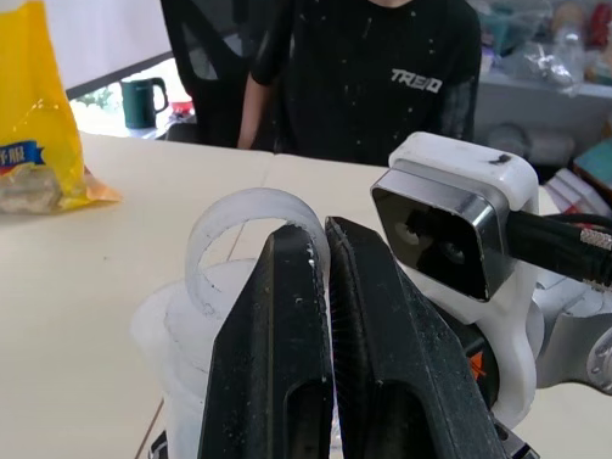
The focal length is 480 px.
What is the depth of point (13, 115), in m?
0.445
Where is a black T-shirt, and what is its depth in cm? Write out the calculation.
Location: (376, 74)
Edges: (259, 52), (478, 76)
Size in pixels = sqrt((478 - 259)^2 + (76 - 52)^2) = 220 px
Physical size ≈ 41.4 cm
Depth = focal length * physical size / size in pixels = 480 * 41.4 / 220 = 90.3 cm
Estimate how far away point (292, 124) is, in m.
0.947
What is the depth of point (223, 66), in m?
1.130
